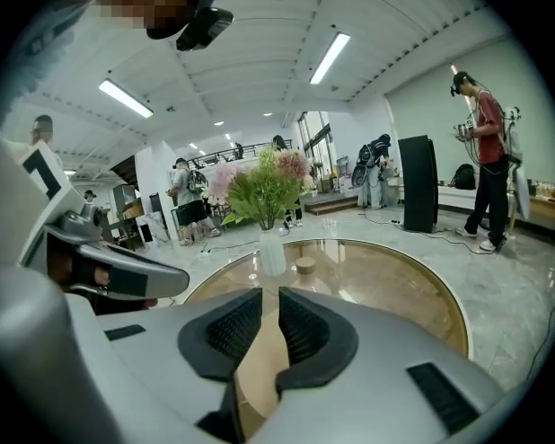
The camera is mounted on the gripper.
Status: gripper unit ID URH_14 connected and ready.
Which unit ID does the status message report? The status message reports unit ID URH_14.
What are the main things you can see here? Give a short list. Gripper jaws, round table, flowers in a white vase, people, tall black object, ceiling lights
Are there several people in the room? Yes, several people.
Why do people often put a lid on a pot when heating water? A lid traps heat and steam, so the water boils sooner.
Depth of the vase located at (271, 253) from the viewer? approx. 32 cm
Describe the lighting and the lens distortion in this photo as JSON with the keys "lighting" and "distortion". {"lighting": "bright indoor lighting", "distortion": "strong wide-angle curve with dark corners"}
